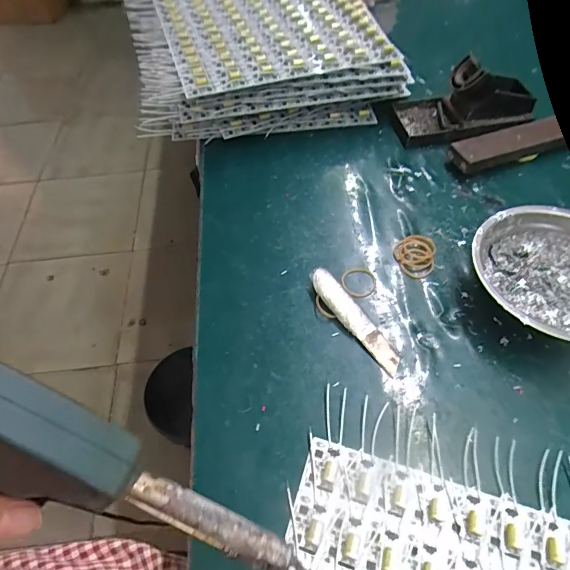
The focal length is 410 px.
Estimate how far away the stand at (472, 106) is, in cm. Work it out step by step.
Edge pixels: (394, 128), (530, 92)
Actual size: about 15.5 cm
Apparent size = sqrt((530 - 394)^2 + (128 - 92)^2) = 141 px
Distance = focal length * actual size / apparent size = 410 * 15.5 / 141 = 45.1 cm
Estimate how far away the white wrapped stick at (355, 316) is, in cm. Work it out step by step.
Edge pixels: (313, 271), (397, 371)
Actual size: about 10.4 cm
Apparent size = sqrt((397 - 313)^2 + (371 - 271)^2) = 131 px
Distance = focal length * actual size / apparent size = 410 * 10.4 / 131 = 32.5 cm
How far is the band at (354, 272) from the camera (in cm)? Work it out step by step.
Edge pixels: (340, 283), (376, 283)
Actual size: about 3.0 cm
Apparent size = 376 - 340 = 36 px
Distance = focal length * actual size / apparent size = 410 * 3.0 / 36 = 34.2 cm
